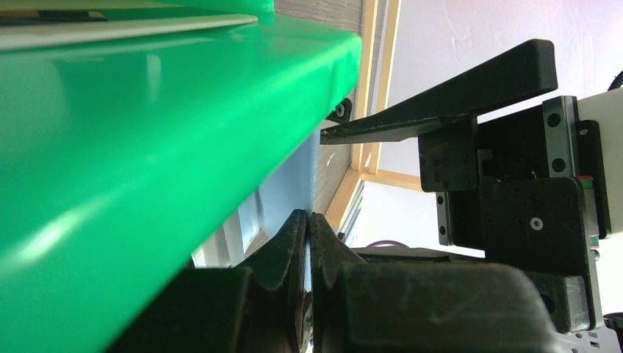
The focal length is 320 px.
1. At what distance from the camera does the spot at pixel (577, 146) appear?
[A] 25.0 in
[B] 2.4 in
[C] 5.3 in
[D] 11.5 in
[C] 5.3 in
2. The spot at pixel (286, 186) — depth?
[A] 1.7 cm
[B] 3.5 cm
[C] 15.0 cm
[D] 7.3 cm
[C] 15.0 cm
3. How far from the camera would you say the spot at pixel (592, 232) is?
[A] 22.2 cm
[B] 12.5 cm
[B] 12.5 cm
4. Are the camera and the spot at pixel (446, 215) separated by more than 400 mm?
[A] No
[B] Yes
[A] No
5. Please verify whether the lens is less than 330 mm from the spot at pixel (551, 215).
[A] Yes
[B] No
[A] Yes
